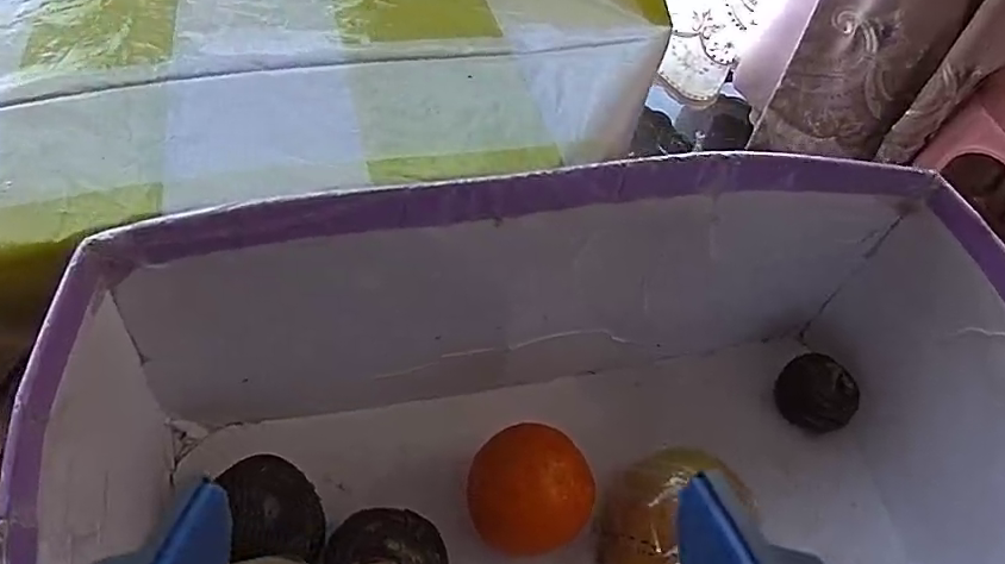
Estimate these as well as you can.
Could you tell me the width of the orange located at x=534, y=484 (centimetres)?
4.3 cm.
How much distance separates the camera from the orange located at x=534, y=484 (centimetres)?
23.1 cm.
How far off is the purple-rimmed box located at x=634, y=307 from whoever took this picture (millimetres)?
268 mm.
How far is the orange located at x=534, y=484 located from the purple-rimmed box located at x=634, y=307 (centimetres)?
8.0 cm.
